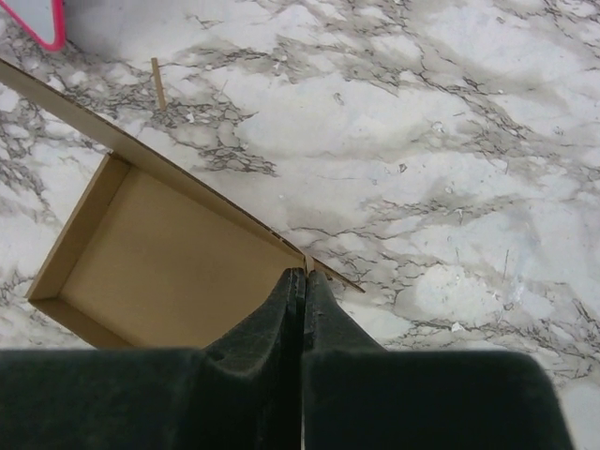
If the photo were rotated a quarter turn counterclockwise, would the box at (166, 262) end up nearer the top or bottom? bottom
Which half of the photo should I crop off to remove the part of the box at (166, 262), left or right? left
